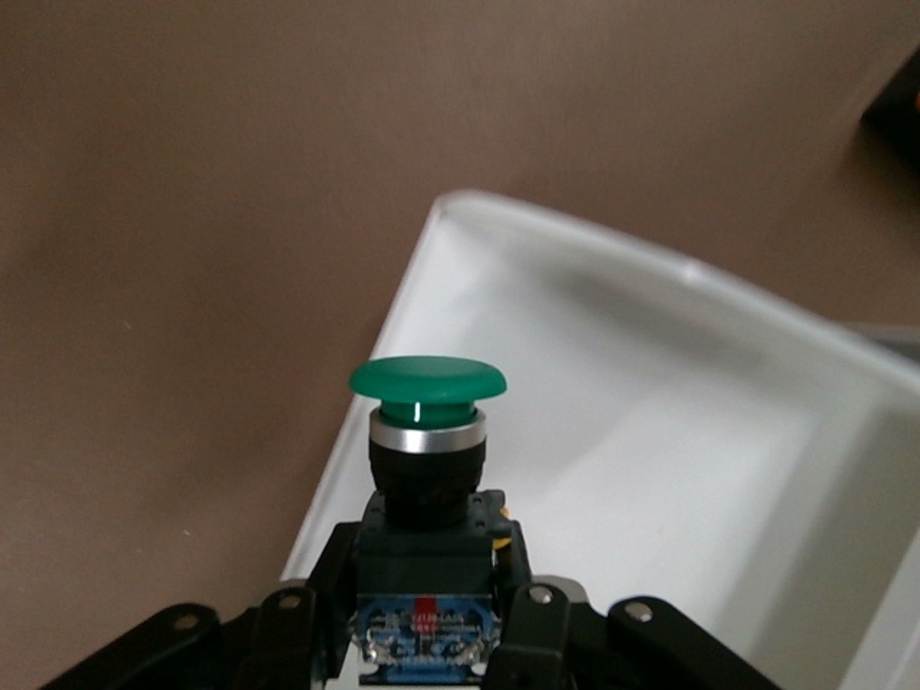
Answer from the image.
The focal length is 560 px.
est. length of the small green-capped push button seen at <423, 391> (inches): 1.4
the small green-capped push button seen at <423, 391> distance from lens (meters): 0.128
